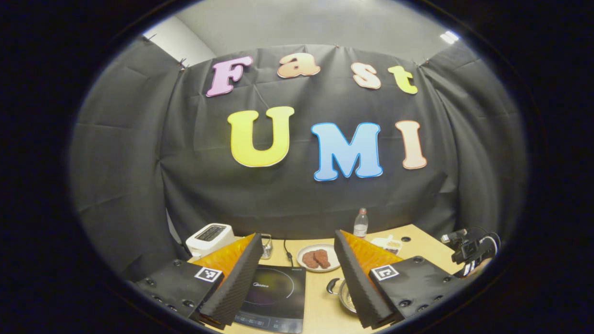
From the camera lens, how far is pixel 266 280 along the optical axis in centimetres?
39.0

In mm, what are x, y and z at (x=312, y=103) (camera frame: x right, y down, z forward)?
(82, -376, 732)

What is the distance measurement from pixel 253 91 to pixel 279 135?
357mm

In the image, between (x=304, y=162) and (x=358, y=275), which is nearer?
(x=358, y=275)

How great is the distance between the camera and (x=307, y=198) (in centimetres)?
74.7

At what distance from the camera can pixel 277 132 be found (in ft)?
2.41

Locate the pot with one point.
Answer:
[344, 295]

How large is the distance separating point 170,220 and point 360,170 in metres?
1.28

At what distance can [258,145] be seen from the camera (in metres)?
0.75

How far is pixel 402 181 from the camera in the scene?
0.70m

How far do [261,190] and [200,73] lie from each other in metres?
1.06

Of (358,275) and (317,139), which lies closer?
(358,275)

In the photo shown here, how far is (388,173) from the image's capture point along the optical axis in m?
0.70

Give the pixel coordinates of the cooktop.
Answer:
[276,297]

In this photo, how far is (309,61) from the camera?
2.433ft

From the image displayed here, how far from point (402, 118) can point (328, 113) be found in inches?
17.81

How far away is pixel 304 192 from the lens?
74.6cm

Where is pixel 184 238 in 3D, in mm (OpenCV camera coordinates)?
(-823, 601, 779)

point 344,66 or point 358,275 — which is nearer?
point 358,275
